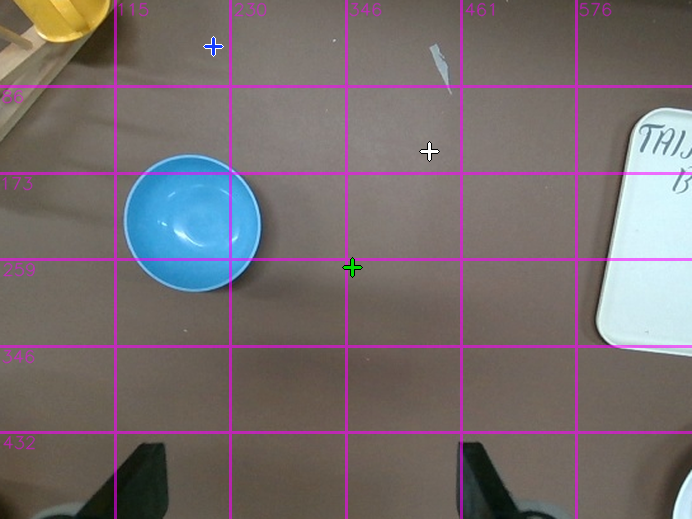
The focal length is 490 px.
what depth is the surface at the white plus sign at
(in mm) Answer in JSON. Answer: {"answer_mm": 533}
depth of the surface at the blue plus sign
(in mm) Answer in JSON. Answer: {"answer_mm": 517}
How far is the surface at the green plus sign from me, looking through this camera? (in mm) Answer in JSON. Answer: {"answer_mm": 546}
